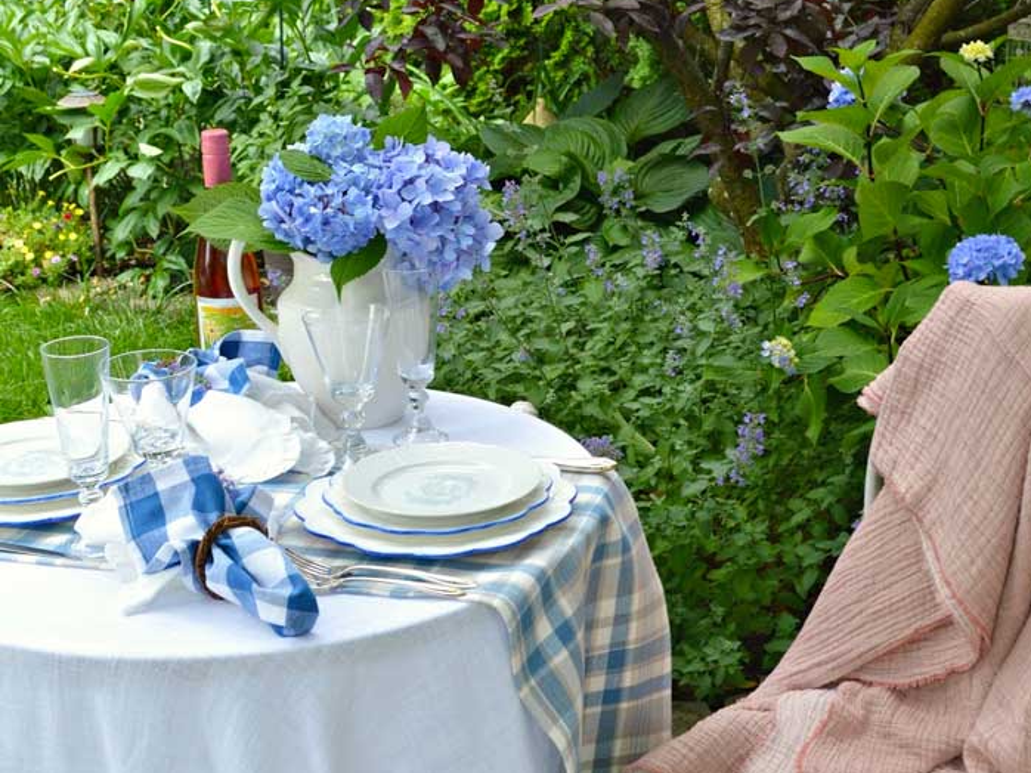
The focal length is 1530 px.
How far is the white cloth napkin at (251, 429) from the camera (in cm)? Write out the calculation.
Edges: (193, 442), (326, 443)
Actual size ~ 16.9 cm
Size in pixels = sqrt((326 - 193)**2 + (443 - 442)**2) = 133 px
Depth = focal length * actual size / size in pixels = 1530 * 16.9 / 133 = 194.4 cm
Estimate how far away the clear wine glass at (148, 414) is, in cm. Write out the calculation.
Edges: (153, 349), (153, 465)
Actual size ~ 13.8 cm
Size in pixels = 465 - 349 = 116 px
Depth = focal length * actual size / size in pixels = 1530 * 13.8 / 116 = 182.0 cm
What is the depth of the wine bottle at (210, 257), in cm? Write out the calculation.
Edges: (212, 128), (230, 333)
Actual size ~ 30.7 cm
Size in pixels = sqrt((230 - 212)**2 + (333 - 128)**2) = 206 px
Depth = focal length * actual size / size in pixels = 1530 * 30.7 / 206 = 228.0 cm
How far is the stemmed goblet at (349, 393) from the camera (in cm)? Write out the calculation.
Edges: (312, 309), (351, 461)
Actual size ~ 20.4 cm
Size in pixels = sqrt((351 - 312)**2 + (461 - 309)**2) = 157 px
Depth = focal length * actual size / size in pixels = 1530 * 20.4 / 157 = 198.8 cm
